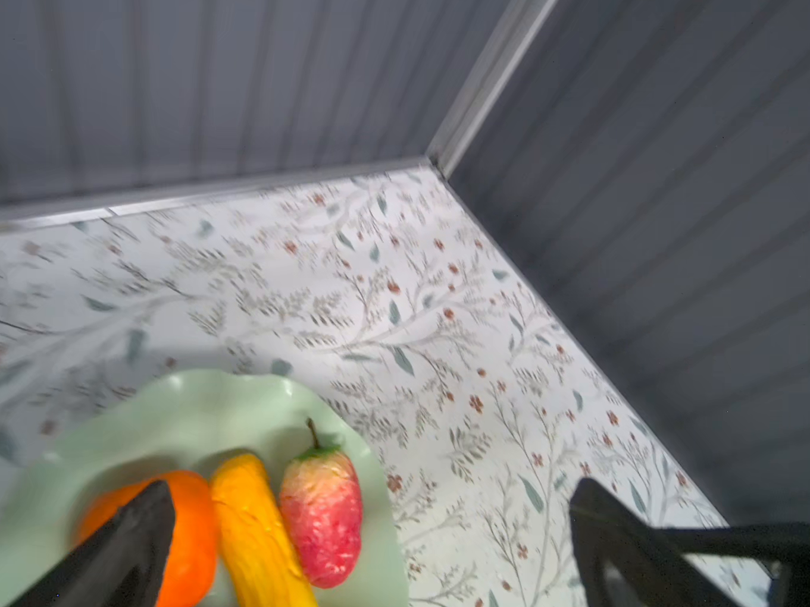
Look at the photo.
- Can you estimate how wide the red strawberry-like fruit at (319, 497) actually is? Reply in plain English.
- I'd put it at 4.9 cm.
- If I drew a straight line from the big orange at (188, 572) to the fruit bowl at (200, 415), how long would it be? Reply in plain English.
- Looks like 8.6 cm.
- As seen in the photo, which lies farther from the camera: the big orange or the fruit bowl? Reply in plain English.
- The fruit bowl, it's more distant.
- Please determine how far apart the long yellow fruit at (272, 587) and the red strawberry-like fruit at (319, 497) are. Reply in plain English.
- 5.4 cm
